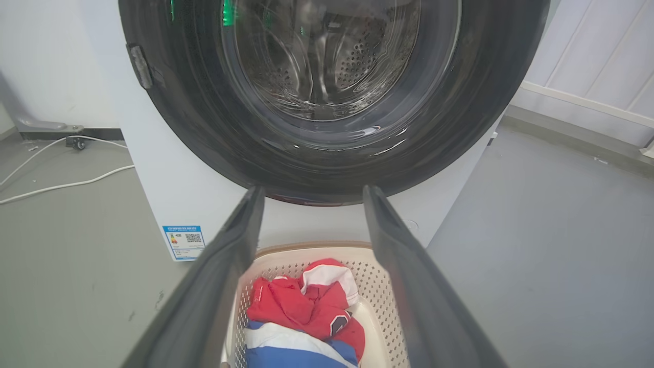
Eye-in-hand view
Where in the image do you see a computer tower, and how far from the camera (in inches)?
not in frame

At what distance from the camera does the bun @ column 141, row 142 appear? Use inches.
not in the image

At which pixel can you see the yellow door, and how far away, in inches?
not in this picture

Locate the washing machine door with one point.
column 204, row 128

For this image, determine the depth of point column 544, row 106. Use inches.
60.3

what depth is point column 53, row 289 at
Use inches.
19.6

